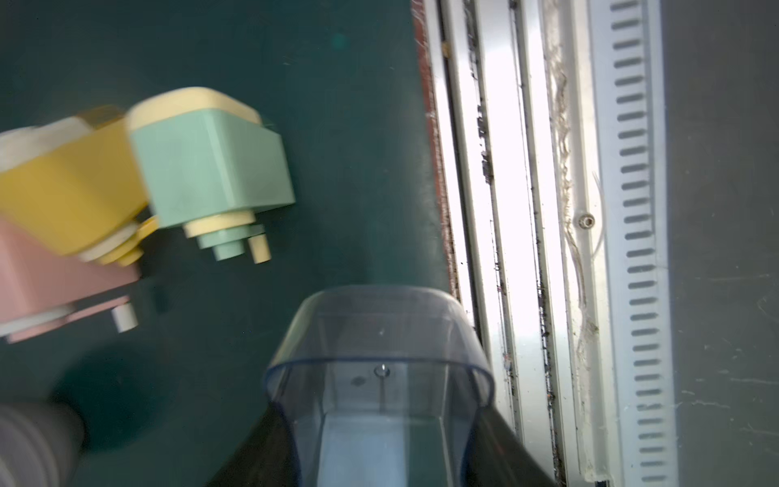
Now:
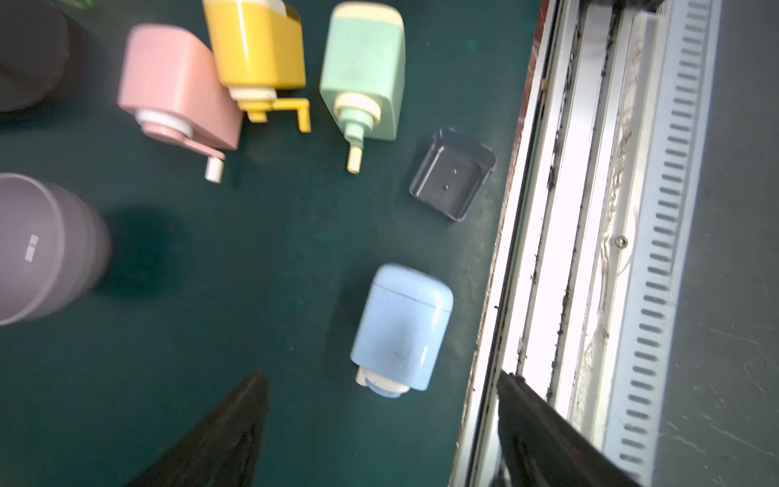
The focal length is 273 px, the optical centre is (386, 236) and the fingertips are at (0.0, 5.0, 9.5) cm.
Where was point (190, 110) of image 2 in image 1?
[47, 300]
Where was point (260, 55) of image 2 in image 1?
[81, 209]
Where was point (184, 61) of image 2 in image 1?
[7, 265]
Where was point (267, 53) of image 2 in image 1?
[88, 201]
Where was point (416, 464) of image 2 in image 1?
out of view
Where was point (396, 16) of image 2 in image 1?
[201, 95]
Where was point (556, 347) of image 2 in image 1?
[546, 350]
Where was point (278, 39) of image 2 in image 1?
[94, 168]
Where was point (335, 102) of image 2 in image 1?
[186, 234]
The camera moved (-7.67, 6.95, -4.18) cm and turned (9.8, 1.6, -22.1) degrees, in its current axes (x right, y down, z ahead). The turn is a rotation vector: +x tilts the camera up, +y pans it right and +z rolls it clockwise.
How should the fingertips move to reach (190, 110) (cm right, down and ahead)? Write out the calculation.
Same point in image 1: (47, 300)
Lens distortion: small
With the camera's turn undone = (47, 300) rotated by (-9.8, -1.6, 22.1) degrees = (14, 209)
Disparity in x = 14 - 190 = -176 px
Pixels from centre = 14 - 386 = -372 px
Depth = (focal length × move right - pixels from centre × move ahead) / disparity = (273 × (-7.67) - (-372) × (-4.18)) / (-176) = (-2093.91 - 1554.96) / (-176) = -3648.87 / (-176) = 20.7 cm
Right of the camera ≈ -14.8 cm
Down from the camera ≈ -8.9 cm
Offset = (right, down, depth) - fingertips = (-14.8, -8.9, 20.7) - (0.0, 5.0, 9.5) = (-14.8, -13.9, 11.2) cm
Between the fingers? no
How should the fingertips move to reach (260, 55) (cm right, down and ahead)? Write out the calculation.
Same point in image 1: (81, 209)
Lens distortion: small
With the camera's turn undone = (81, 209) rotated by (-9.8, -1.6, 22.1) degrees = (100, 141)
Disparity in x = 100 - 260 = -160 px
Pixels from centre = 100 - 386 = -286 px
Depth = (focal length × move right - pixels from centre × move ahead) / disparity = (273 × (-7.67) - (-286) × (-4.18)) / (-160) = (-2093.91 - 1195.48) / (-160) = -3289.39 / (-160) = 20.6 cm
Right of the camera ≈ -9.5 cm
Down from the camera ≈ -12.8 cm
Offset = (right, down, depth) - fingertips = (-9.5, -12.8, 20.6) - (0.0, 5.0, 9.5) = (-9.5, -17.8, 11.1) cm
Between the fingers? no
